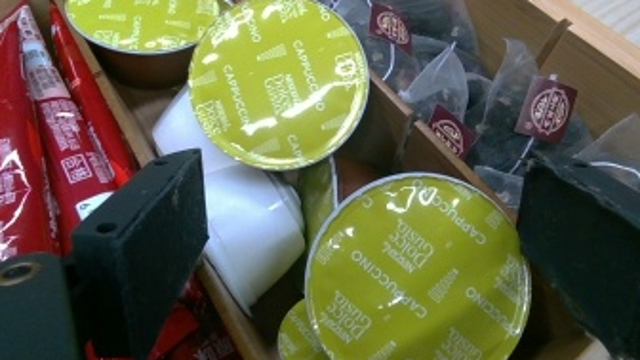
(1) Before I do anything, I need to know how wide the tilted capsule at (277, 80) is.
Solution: It's about 5.3 cm across.
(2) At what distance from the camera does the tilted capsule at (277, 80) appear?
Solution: Roughly 12.3 cm from the viewpoint.
